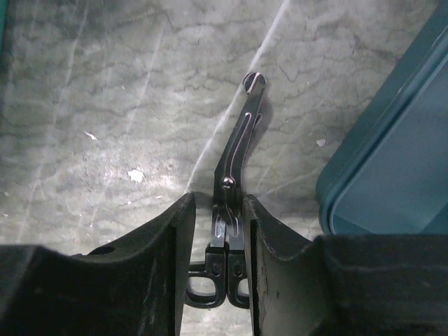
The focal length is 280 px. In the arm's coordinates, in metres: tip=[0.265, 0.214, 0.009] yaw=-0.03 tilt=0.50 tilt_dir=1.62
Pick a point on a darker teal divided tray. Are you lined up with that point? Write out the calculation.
Darker teal divided tray: at (383, 183)
Spot straight below the gripper: (223, 197)
Gap right in the picture: about 0.086 m
Gap up in the picture: about 0.009 m
Picture right, in the arm's axes = (cos(yaw), sin(yaw)) = (cos(-0.03), sin(-0.03)) = (1.000, -0.030)
Picture up, in the arm's axes = (-sin(yaw), cos(yaw)) = (0.030, 1.000)
Move = gap right * picture right + gap up * picture up = 0.086 * (1.000, -0.030) + 0.009 * (0.030, 1.000) = (0.086, 0.006) m
New position = tip + move = (0.265, 0.214) + (0.086, 0.006) = (0.351, 0.220) m
Distance to move = sqrt(0.086^2 + 0.006^2) = 0.086 m
Lined up (within 0.02 m)? 0.086 >= 0.02, so no
